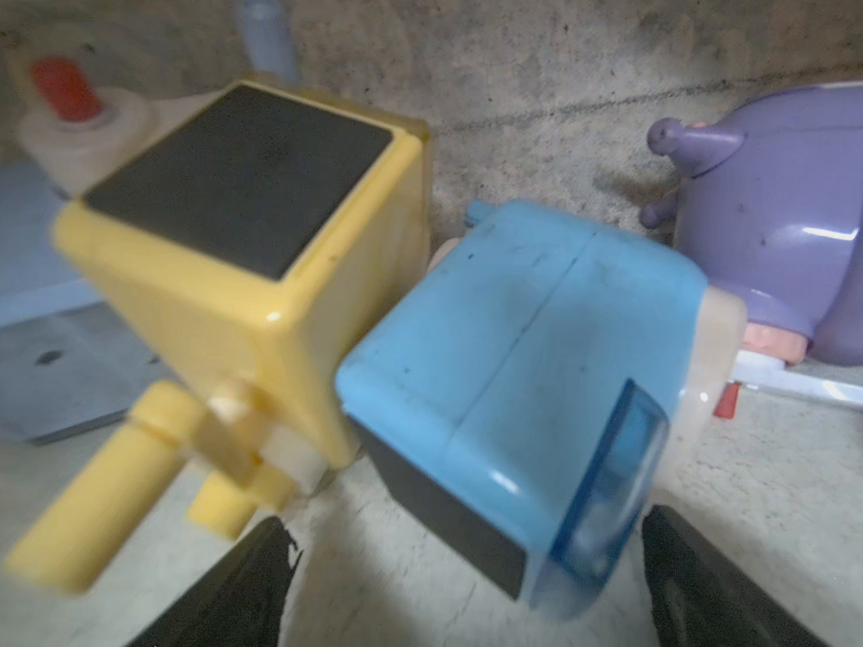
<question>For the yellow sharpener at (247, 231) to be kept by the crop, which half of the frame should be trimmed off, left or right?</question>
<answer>Right.</answer>
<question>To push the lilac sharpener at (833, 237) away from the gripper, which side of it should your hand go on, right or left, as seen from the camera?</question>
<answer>Left.</answer>
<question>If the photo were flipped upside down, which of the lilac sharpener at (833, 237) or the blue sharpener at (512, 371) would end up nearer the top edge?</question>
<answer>The blue sharpener.</answer>
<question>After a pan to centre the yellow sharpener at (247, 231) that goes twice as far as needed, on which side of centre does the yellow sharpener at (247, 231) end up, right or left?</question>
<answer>Right.</answer>
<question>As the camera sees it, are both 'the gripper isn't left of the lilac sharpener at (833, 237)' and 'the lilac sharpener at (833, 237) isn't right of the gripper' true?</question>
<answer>No.</answer>
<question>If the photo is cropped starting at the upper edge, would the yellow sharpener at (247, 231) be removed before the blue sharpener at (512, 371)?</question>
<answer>Yes.</answer>
